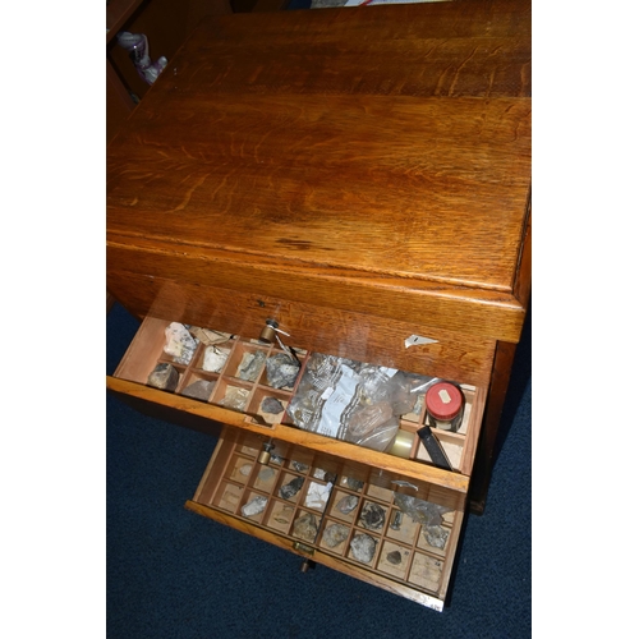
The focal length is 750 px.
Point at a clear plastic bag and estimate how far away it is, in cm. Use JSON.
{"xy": [353, 400], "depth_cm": 96.5}
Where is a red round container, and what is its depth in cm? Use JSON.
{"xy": [444, 403], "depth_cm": 91.6}
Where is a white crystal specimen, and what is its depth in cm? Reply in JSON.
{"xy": [179, 343], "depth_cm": 104.9}
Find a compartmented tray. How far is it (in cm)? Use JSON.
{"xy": [258, 391], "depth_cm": 99.3}
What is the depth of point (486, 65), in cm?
83.1
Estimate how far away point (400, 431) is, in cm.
97.0
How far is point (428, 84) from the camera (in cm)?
83.6
